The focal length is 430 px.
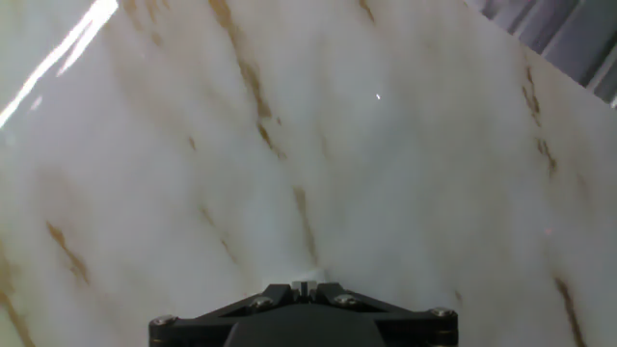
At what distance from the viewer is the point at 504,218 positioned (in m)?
0.28

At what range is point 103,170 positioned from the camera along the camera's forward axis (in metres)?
0.27

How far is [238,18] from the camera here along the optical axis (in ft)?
0.93

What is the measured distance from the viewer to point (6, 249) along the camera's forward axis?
0.869 ft

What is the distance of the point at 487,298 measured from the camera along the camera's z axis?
0.28m

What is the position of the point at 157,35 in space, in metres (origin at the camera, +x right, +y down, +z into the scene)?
(-0.098, -0.086, 0.279)

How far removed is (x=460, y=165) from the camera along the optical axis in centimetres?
28.3

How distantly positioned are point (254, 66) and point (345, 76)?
6.0cm

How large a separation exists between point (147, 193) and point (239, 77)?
0.305ft

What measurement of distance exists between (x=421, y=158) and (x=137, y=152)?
180 mm

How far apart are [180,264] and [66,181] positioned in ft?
0.28

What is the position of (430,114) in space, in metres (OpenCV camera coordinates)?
(0.078, -0.036, 0.284)

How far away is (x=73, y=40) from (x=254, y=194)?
5.90 inches

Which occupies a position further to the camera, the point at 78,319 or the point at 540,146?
the point at 540,146

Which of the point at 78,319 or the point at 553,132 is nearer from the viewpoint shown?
the point at 78,319

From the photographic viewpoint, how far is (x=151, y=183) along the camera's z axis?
0.893 ft

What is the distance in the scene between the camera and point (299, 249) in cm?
27.4

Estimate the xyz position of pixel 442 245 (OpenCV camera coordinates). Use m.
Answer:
(0.083, 0.048, 0.279)

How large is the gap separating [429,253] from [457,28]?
14.9cm

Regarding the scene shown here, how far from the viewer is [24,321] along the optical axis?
26.3cm
